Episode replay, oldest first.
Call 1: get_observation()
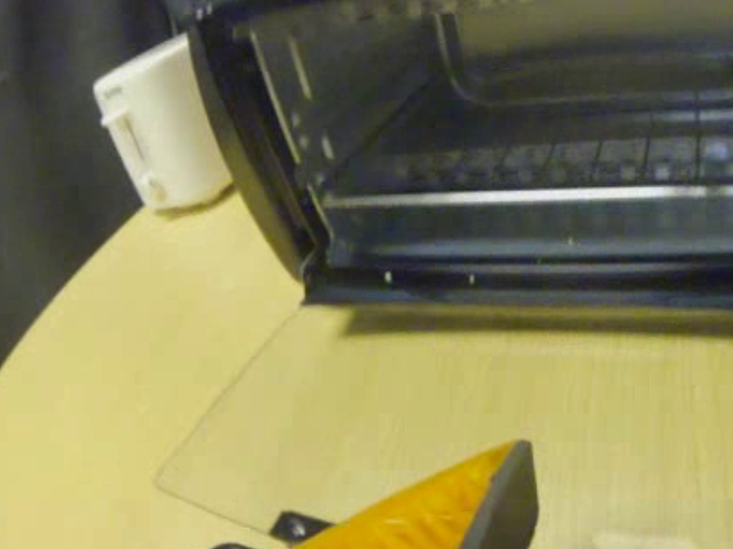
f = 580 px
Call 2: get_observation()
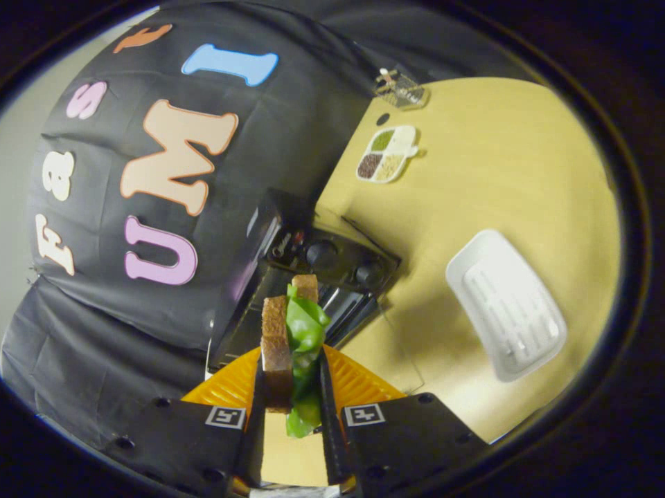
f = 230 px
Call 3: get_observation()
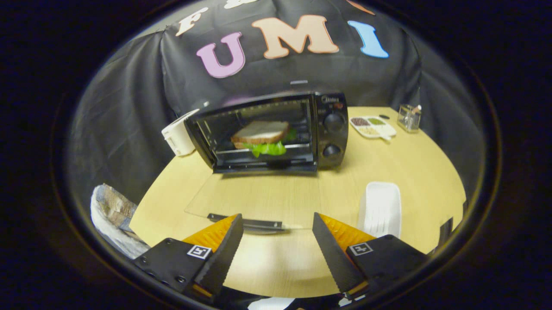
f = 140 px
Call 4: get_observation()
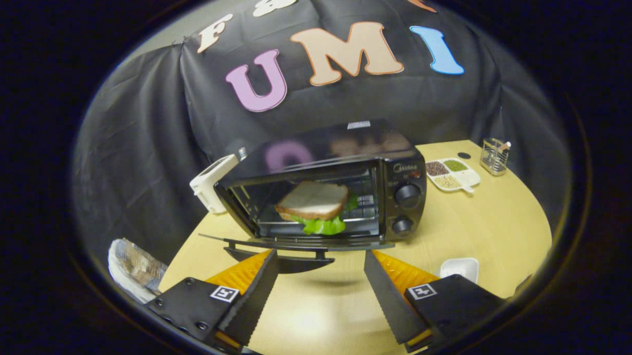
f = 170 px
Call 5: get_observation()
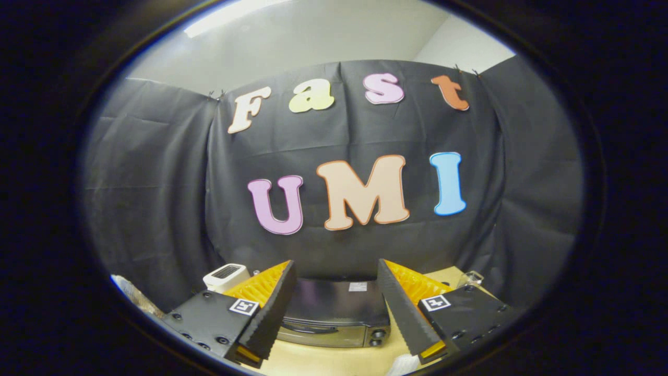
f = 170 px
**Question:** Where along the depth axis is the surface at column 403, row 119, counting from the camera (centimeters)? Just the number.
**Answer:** 64.2

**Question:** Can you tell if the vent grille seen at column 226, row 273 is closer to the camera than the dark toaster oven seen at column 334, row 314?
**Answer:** no

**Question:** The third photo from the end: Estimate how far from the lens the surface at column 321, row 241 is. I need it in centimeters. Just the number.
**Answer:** 10.6

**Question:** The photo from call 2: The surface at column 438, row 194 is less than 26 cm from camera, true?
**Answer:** no

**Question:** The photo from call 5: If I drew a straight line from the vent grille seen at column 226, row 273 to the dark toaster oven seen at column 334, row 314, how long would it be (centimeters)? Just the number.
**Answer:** 52.5

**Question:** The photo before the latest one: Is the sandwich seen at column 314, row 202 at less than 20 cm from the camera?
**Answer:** no

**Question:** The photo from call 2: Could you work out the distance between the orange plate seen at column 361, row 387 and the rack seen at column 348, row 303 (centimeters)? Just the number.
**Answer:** 24.5

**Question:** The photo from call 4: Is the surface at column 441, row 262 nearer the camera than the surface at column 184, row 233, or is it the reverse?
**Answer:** surface at column 441, row 262

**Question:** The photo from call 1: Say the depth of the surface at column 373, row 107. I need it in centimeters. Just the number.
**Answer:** 34.5

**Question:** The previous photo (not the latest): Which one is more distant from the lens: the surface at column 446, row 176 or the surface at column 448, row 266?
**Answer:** surface at column 446, row 176

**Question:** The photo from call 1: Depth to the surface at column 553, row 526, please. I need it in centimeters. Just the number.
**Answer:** 21.2

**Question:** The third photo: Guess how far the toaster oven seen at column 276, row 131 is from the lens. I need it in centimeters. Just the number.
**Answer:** 29.1

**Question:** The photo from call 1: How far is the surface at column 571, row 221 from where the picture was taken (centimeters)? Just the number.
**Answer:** 26.8

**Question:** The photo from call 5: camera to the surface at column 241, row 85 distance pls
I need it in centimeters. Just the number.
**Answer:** 75.2

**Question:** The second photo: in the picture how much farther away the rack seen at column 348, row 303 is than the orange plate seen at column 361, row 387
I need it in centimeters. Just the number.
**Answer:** 24.4

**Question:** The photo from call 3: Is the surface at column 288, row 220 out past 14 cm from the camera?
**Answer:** yes

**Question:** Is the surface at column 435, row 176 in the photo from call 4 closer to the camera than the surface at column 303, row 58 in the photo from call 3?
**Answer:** yes

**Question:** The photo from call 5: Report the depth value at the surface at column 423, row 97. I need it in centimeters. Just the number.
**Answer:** 62.0

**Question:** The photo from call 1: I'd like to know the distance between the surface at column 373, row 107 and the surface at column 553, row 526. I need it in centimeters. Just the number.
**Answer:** 27.4

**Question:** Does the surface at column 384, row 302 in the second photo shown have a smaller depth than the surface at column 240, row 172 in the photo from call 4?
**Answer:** no

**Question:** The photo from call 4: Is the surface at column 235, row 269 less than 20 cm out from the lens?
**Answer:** yes

